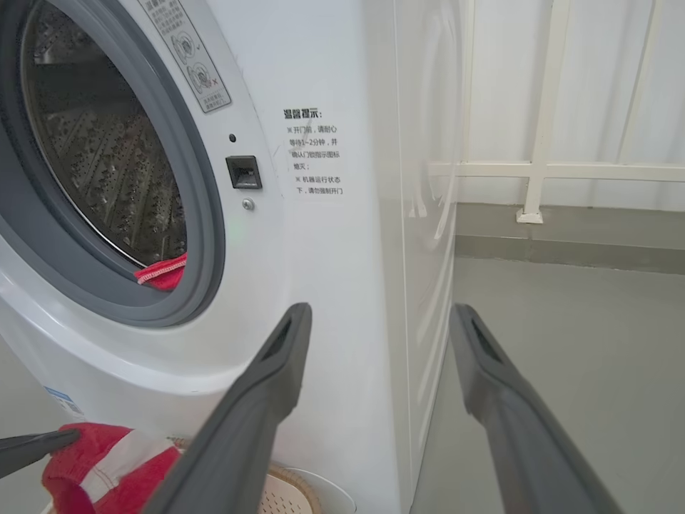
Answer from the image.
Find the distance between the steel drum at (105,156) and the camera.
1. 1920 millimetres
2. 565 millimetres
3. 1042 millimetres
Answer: 2. 565 millimetres
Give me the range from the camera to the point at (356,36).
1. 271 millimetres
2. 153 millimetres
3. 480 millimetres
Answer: 2. 153 millimetres
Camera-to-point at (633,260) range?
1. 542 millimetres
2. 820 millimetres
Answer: 2. 820 millimetres
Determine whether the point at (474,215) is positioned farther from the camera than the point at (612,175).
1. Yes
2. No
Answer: 1. Yes
